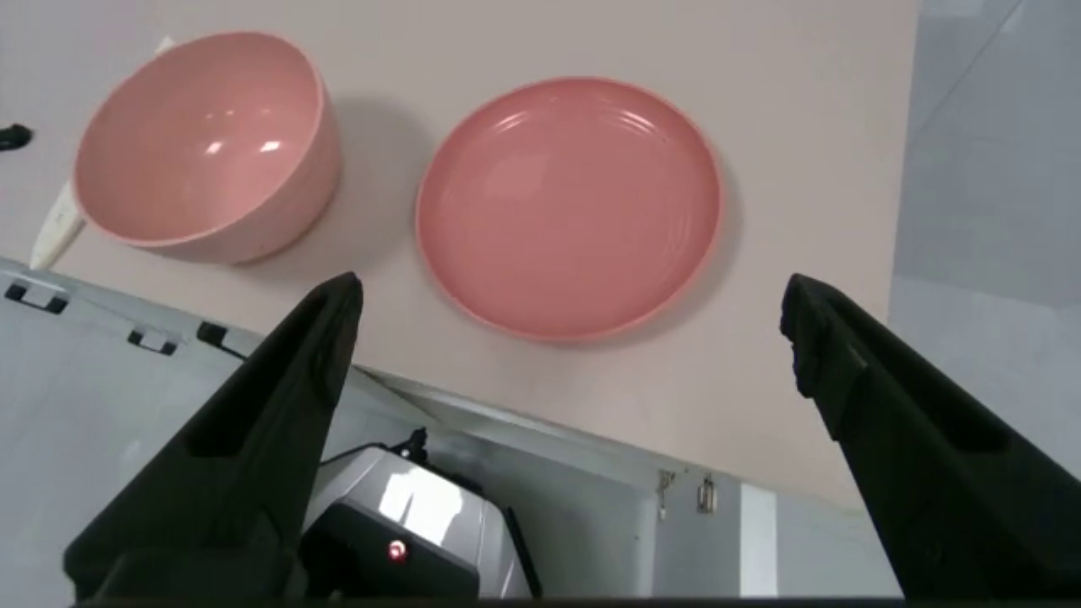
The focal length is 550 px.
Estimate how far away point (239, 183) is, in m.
0.345
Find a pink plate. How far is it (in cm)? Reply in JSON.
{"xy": [568, 200], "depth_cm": 31.8}
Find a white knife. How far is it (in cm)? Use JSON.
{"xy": [61, 225], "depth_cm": 35.9}
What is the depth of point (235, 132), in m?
0.358
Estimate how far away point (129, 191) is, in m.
0.319
